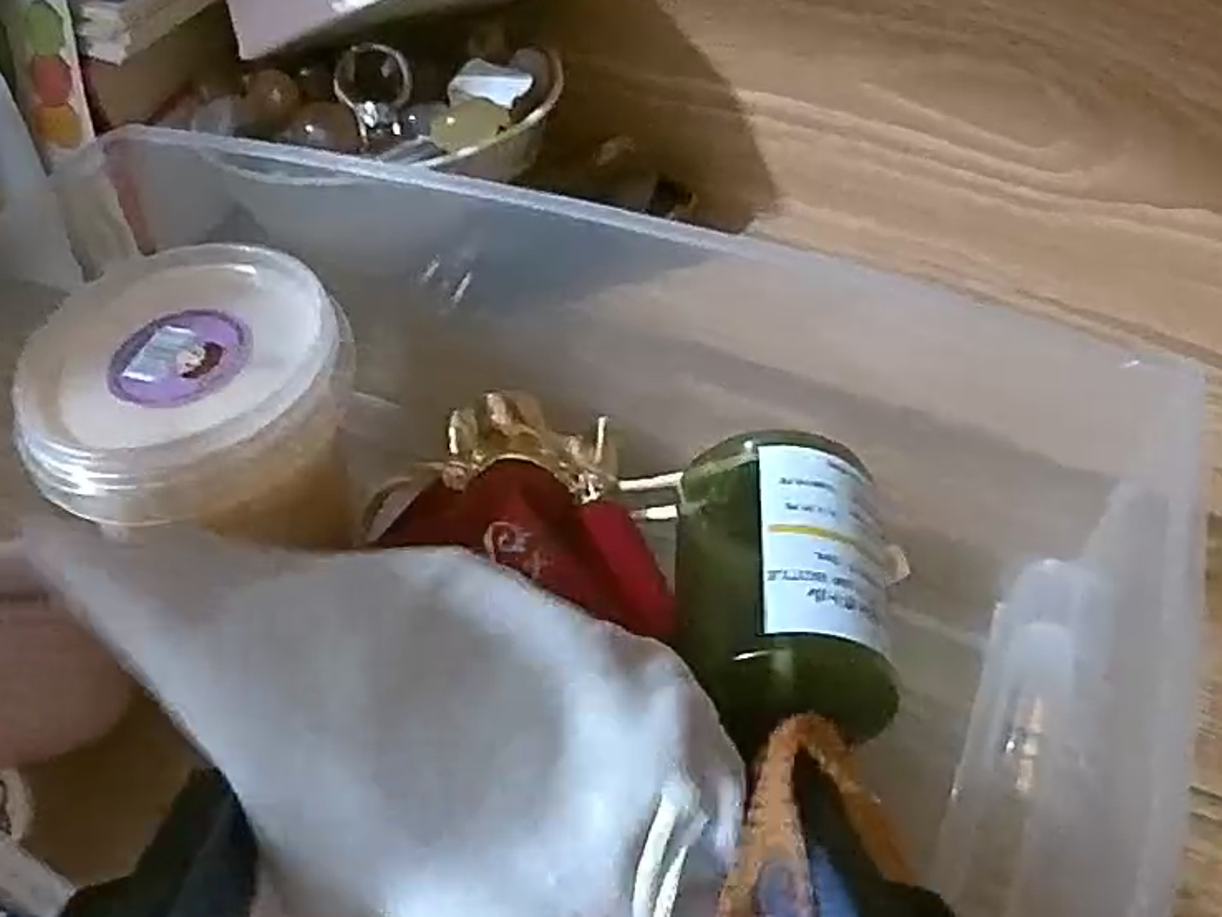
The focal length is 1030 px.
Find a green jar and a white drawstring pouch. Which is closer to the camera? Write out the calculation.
Green jar: pixel (778, 557), depth: about 16.7 cm
White drawstring pouch: pixel (493, 798), depth: about 12.0 cm
Compare the depths: 12.0 < 16.7
Closer: white drawstring pouch
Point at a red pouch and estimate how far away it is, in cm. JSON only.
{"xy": [529, 498], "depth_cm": 20.1}
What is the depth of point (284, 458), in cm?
17.4
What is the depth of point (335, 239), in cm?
22.2
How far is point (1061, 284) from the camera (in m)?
0.269
